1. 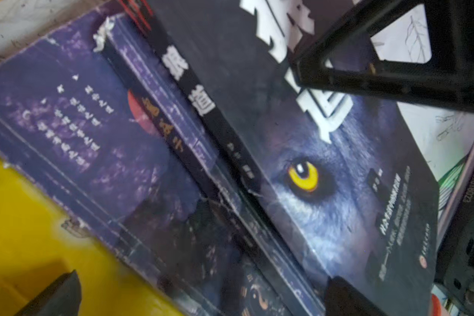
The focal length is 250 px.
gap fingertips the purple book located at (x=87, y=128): 8 centimeters.
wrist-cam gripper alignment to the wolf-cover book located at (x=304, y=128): Right 5 centimeters, up 4 centimeters.
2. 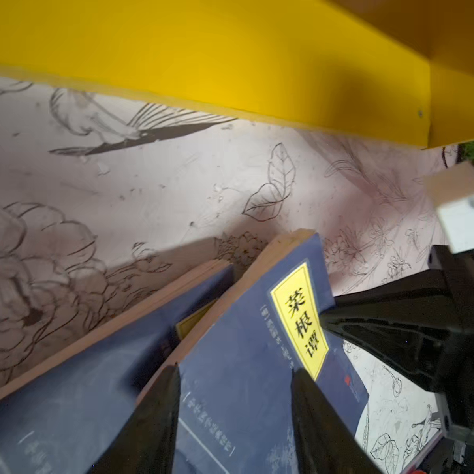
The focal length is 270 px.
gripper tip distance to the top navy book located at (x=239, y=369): 6 centimeters.
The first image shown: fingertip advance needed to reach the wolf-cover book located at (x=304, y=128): 6 centimeters.
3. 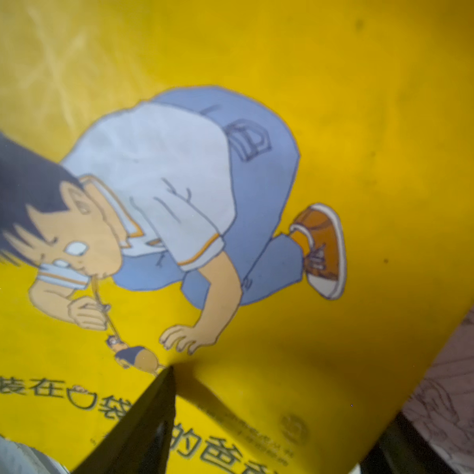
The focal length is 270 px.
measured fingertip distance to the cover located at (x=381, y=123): 9 centimeters.
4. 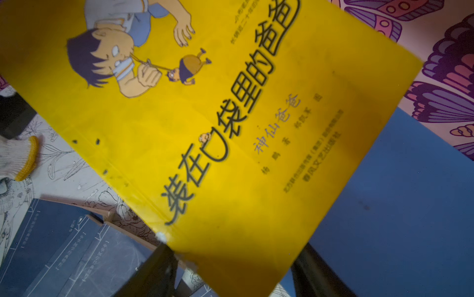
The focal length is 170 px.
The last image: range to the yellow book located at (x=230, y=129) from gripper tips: 6 centimeters.
